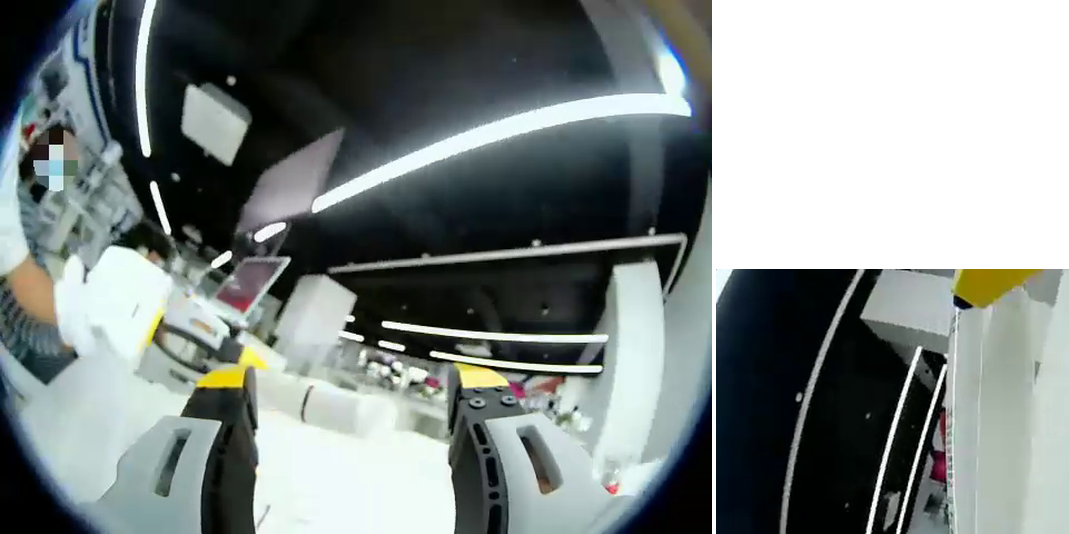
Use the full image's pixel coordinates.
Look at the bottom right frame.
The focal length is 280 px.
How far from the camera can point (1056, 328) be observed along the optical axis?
813 mm

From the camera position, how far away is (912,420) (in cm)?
549.4

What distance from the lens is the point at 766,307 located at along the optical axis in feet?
6.661

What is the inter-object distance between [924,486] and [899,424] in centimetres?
153.1

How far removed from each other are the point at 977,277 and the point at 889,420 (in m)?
4.873

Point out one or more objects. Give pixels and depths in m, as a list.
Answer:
- long white tube [986,494]: 0.067 m

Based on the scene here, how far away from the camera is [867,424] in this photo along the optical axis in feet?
13.911

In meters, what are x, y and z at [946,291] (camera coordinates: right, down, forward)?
(0.526, -1.213, 2.824)

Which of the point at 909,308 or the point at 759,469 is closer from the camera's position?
the point at 759,469

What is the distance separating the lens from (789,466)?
9.022ft

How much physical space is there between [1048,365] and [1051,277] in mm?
2963

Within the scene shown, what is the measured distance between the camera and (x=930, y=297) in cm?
287.3

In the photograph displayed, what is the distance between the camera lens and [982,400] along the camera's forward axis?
71mm

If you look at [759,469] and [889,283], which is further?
[889,283]

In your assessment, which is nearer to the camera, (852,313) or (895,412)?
(852,313)

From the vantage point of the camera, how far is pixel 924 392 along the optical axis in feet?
18.221

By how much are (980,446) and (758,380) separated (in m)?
2.474

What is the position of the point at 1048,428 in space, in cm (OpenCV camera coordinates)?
(37.5, 6.1, 58.5)
